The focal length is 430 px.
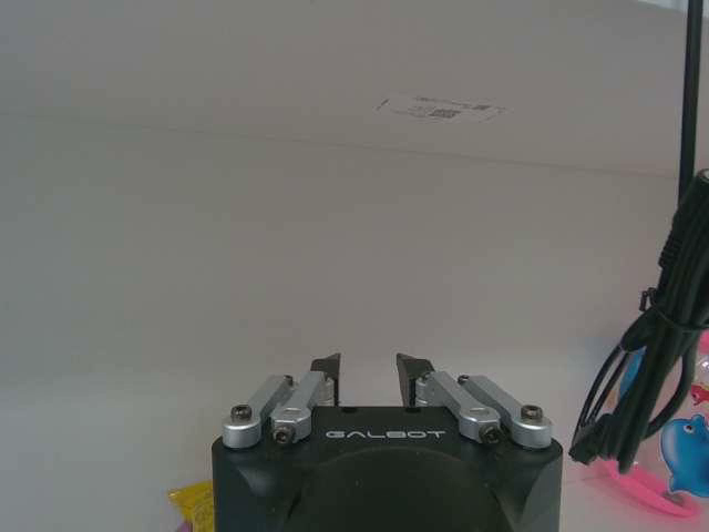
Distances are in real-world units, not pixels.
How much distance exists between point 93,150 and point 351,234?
231 millimetres

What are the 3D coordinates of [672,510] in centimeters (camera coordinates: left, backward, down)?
(-31.9, -42.4, 23.7)

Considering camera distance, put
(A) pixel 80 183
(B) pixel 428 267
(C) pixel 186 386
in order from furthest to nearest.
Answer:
(B) pixel 428 267, (C) pixel 186 386, (A) pixel 80 183

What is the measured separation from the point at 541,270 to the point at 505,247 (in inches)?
2.12

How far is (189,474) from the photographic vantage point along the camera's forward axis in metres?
0.38

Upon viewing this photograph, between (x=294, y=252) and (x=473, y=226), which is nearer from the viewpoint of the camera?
(x=294, y=252)

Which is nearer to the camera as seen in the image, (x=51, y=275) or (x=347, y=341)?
(x=51, y=275)

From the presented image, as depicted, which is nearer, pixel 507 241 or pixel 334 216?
pixel 334 216

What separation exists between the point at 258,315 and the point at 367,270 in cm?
11.3

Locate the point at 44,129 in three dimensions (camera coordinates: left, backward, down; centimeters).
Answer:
(23.7, -33.6, -11.0)

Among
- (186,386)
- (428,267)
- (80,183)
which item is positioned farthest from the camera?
(428,267)

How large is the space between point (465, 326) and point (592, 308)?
163 millimetres

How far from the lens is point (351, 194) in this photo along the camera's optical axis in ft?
1.38

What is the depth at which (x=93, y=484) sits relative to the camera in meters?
0.37

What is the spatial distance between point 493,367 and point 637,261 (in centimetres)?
22.9

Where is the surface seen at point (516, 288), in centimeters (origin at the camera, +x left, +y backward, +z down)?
(-18.7, -48.3, 2.2)

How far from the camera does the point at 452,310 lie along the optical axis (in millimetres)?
461

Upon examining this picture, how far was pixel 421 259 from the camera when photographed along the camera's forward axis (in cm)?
44.8

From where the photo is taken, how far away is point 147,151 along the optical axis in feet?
1.19

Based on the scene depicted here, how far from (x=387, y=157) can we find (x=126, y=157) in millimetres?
234

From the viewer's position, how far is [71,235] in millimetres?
350

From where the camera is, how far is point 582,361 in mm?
493

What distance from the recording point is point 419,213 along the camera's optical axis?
1.456ft
